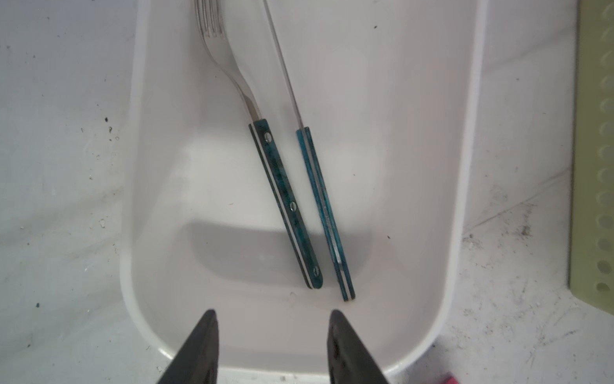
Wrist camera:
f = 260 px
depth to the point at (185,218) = 18 centimetres
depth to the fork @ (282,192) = 18 centimetres
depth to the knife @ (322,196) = 18 centimetres
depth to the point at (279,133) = 18 centimetres
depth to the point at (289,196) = 18 centimetres
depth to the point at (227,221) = 18 centimetres
